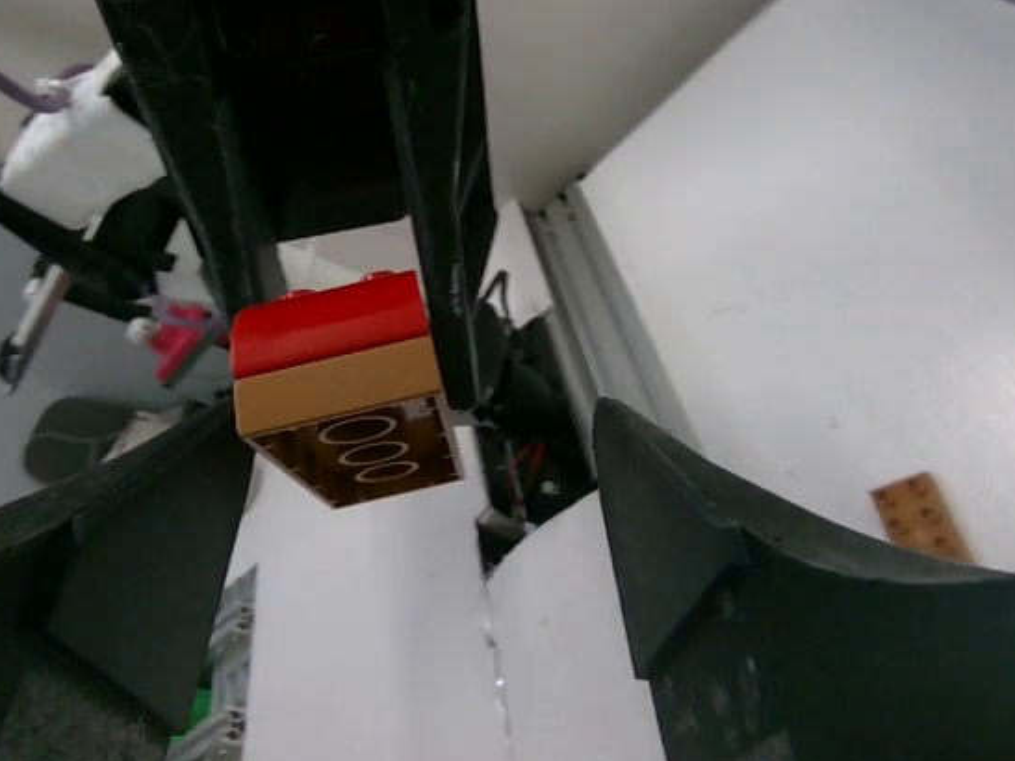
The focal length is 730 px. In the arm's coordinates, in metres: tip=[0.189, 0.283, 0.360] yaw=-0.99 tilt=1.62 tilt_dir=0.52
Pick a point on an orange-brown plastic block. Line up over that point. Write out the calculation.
Orange-brown plastic block: at (347, 418)
Spot straight below the gripper: (995, 743)
Gap right in the picture: about 0.012 m (measured parallel to the ground, though from here the point appears left of the landing spot)
Gap up in the picture: about -0.021 m (measured parallel to the ground, though from here the point appears above the landing spot)
Picture right, in the arm's axes = (cos(yaw), sin(yaw)) = (cos(-0.99), sin(-0.99)) = (0.549, -0.836)
Picture up, in the arm's axes = (-sin(yaw), cos(yaw)) = (0.836, 0.549)
Move = gap right * picture right + gap up * picture up = 0.012 * (0.549, -0.836) + (-0.021) * (0.836, 0.549) = (-0.011, -0.022) m
Target = tip + move = (0.189, 0.283) + (-0.011, -0.022) = (0.178, 0.261) m
Length of the move = sqrt((-0.011)^2 + (-0.022)^2) = 0.025 m
Lined up before the move (within 0.02 m)? 0.025 >= 0.02, so no
